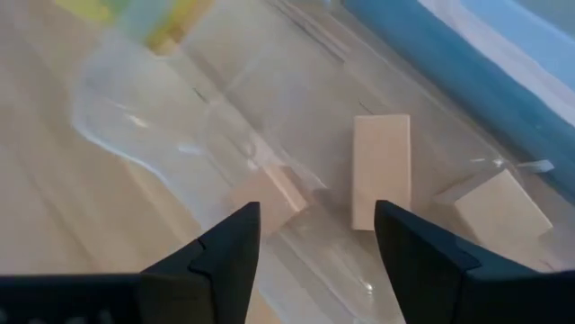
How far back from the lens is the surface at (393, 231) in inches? Roughly 3.5 inches.
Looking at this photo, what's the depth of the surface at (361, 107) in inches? Roughly 7.0 inches.
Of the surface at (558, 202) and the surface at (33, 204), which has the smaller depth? It's the surface at (558, 202).
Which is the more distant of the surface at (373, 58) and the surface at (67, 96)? The surface at (67, 96) is further away.
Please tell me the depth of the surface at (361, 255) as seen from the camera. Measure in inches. The camera is 6.8 inches from the surface at (361, 255).
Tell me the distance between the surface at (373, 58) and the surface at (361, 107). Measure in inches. They're about 1.2 inches apart.
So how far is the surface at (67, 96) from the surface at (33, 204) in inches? My estimate is 3.4 inches.
